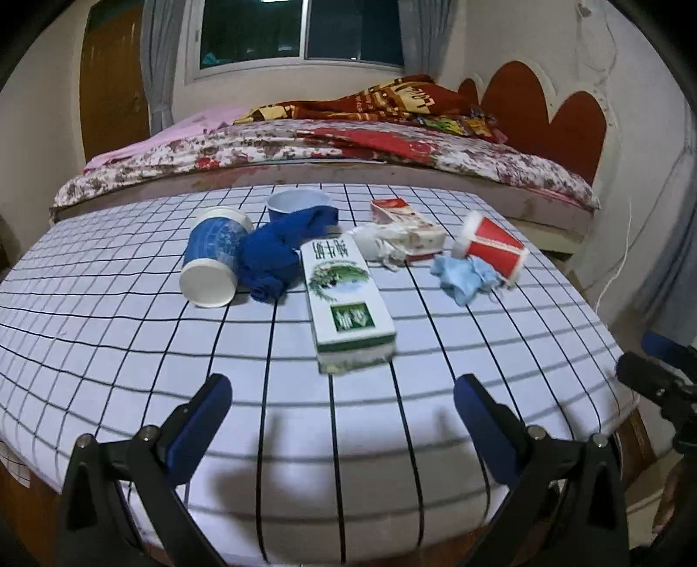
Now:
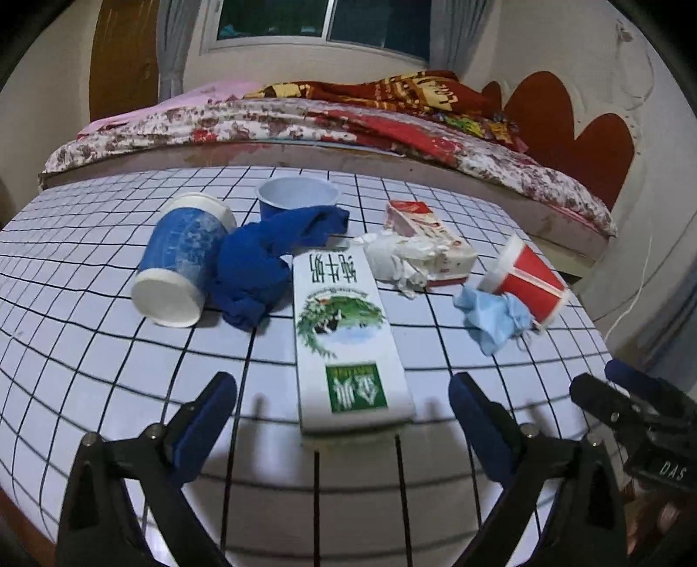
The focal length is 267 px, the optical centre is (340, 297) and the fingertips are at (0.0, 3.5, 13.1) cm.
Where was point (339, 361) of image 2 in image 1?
[339, 303]
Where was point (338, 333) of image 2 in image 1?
[337, 287]
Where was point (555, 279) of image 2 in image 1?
[513, 240]
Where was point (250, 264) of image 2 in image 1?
[269, 251]
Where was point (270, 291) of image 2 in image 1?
[285, 270]
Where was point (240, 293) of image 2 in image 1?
[263, 274]
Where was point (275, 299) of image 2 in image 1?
[290, 279]
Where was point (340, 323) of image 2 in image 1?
[338, 281]
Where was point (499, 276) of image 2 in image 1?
[464, 244]
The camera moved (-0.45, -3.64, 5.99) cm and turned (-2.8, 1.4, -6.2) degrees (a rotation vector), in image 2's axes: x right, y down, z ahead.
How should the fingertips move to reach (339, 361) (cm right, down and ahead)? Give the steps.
Match in image 1: (339, 303)
Lens distortion: small
With the camera's turn undone = (339, 303) rotated by (2.8, -1.4, 6.2) degrees = (333, 289)
Disparity in y = 289 - 361 = -72 px
Pixels from centre = 289 - 297 = -8 px
Depth = (focal length · move down - pixels from centre · move ahead) / disparity = (267 · (-3.64) - (-8) · 5.99) / (-72) = (-971.88 - (-47.92)) / (-72) = -923.96 / (-72) = 12.8 cm
Right of the camera = (x - centre x) · depth / focal length = (339 - 340) · 12.8 / 267 = 0.0 cm
Down from the camera = (y - centre y) · depth / focal length = (361 - 297) · 12.8 / 267 = 3.1 cm
Offset = (right, down, depth) - fingertips = (0.0, 3.1, 12.8) - (0.0, 3.5, 13.1) = (0.0, -0.4, -0.3) cm
Is that point where the fingertips would close? yes
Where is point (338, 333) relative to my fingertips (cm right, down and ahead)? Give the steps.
Match in image 1: (337, 287)
Lens distortion: small
With the camera's turn undone = (337, 287) rotated by (2.8, -1.4, 6.2) degrees = (332, 273)
Disparity in y = 273 - 333 = -60 px
Pixels from centre = 273 - 297 = -24 px
Depth = (focal length · move down - pixels from centre · move ahead) / disparity = (267 · (-3.64) - (-24) · 5.99) / (-60) = (-971.88 - (-143.76)) / (-60) = -828.12 / (-60) = 13.8 cm
Right of the camera = (x - centre x) · depth / focal length = (338 - 340) · 13.8 / 267 = -0.1 cm
Down from the camera = (y - centre y) · depth / focal length = (333 - 297) · 13.8 / 267 = 1.9 cm
Offset = (right, down, depth) - fingertips = (-0.1, 1.9, 13.8) - (0.0, 3.5, 13.1) = (-0.1, -1.6, 0.7) cm
Is that point where the fingertips would close? maybe
